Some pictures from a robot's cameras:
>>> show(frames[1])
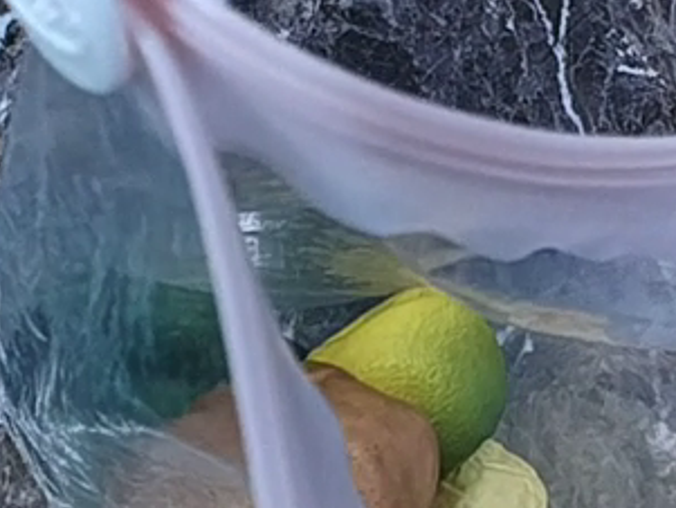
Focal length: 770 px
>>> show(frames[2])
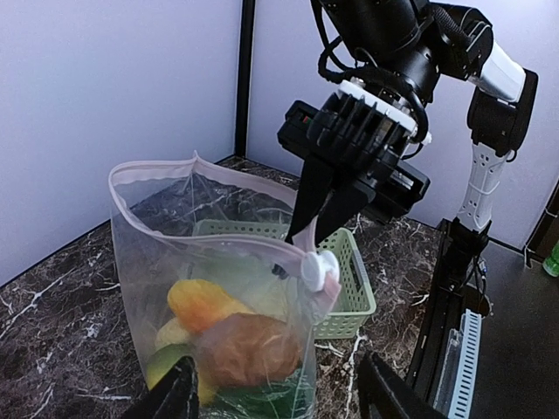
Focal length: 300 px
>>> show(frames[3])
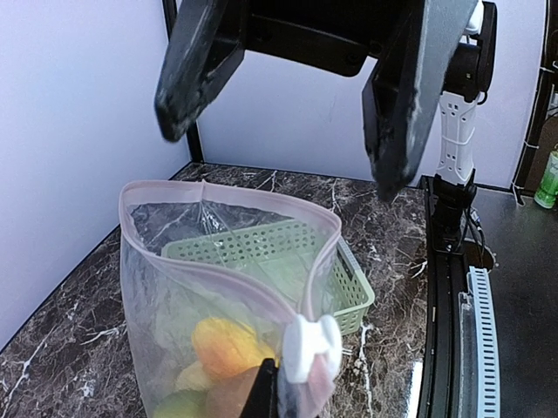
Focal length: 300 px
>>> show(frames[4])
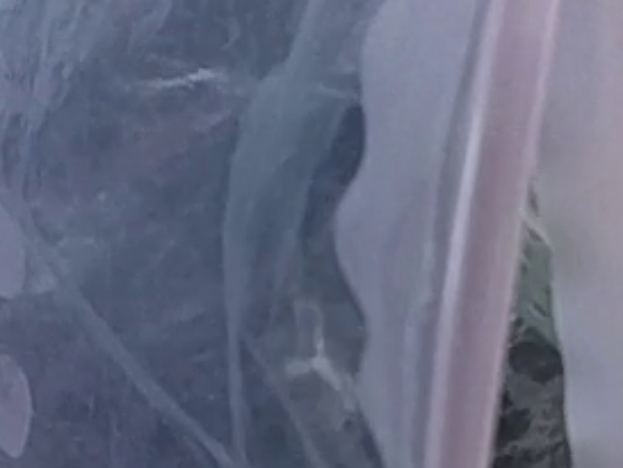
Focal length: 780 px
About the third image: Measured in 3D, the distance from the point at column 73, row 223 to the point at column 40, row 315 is 9 in.
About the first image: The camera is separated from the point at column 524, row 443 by 16 in.
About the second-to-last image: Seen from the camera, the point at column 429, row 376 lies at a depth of 13 in.
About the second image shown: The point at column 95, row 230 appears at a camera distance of 24 in.
